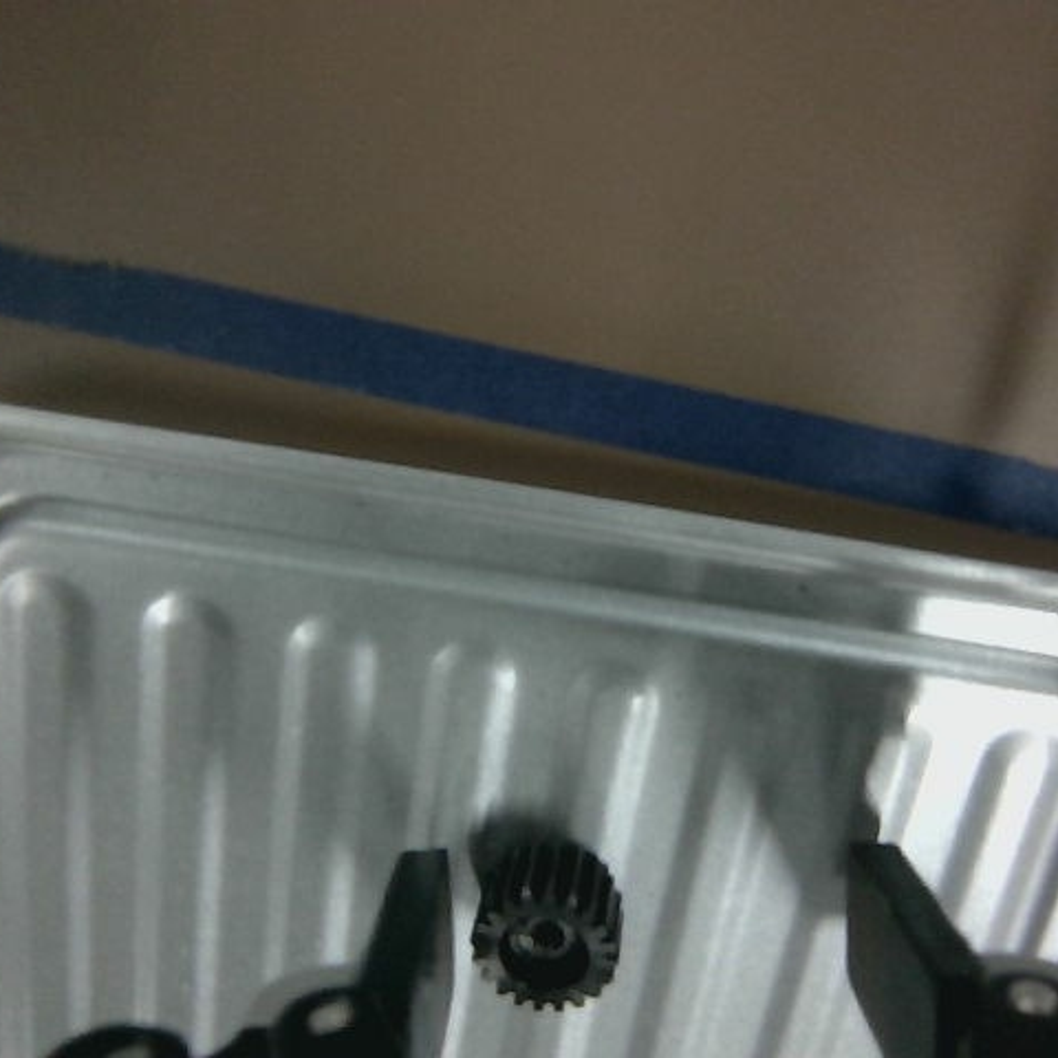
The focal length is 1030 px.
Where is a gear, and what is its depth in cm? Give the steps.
Location: (549, 909)
Endpoints: (546, 843), (546, 1003)
Apparent size = 1003 - 843 = 160 px
Physical size ≈ 2.2 cm
Distance from the camera = focal length * physical size / apparent size = 1030 * 2.2 / 160 = 14.2 cm
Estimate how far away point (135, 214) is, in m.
0.13
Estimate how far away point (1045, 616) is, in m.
0.14
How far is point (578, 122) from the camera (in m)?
0.12
